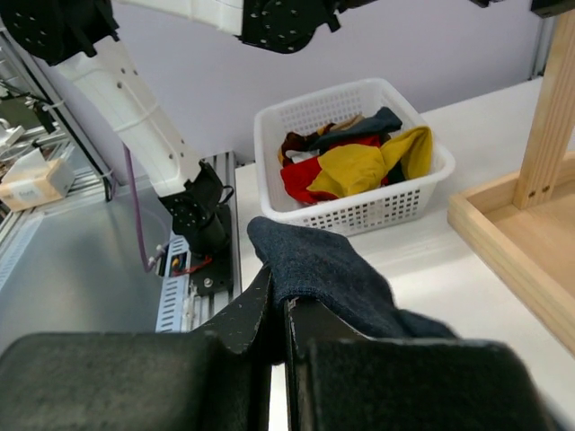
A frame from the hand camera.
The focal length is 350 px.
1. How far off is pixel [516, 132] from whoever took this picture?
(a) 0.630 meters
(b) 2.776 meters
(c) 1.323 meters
a
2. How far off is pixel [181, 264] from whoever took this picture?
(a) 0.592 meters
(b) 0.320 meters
a
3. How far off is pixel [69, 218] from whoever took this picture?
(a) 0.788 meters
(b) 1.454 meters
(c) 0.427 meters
a
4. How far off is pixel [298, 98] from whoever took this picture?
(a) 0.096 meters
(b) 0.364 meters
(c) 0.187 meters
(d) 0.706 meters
d
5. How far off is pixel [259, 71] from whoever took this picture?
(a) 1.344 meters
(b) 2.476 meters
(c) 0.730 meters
c
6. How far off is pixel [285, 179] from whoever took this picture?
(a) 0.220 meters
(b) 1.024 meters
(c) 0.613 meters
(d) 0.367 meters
c
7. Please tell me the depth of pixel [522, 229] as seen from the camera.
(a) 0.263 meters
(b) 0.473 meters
b
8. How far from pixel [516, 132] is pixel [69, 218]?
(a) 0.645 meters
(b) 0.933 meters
b
